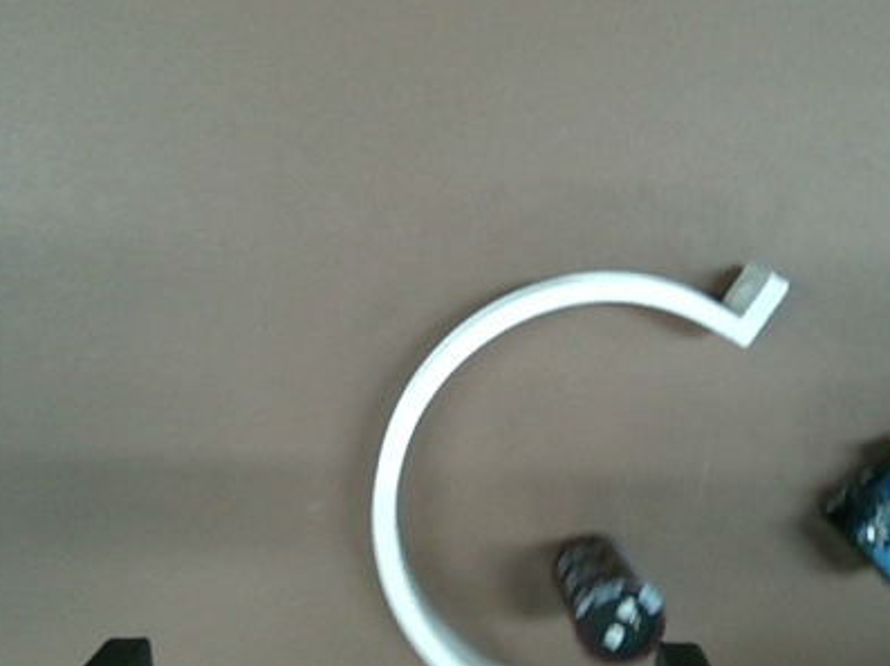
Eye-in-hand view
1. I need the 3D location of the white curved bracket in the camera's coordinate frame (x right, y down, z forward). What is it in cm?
9.2, -1.5, 28.8
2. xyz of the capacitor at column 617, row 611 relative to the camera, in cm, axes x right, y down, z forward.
5.1, 7.9, 27.8
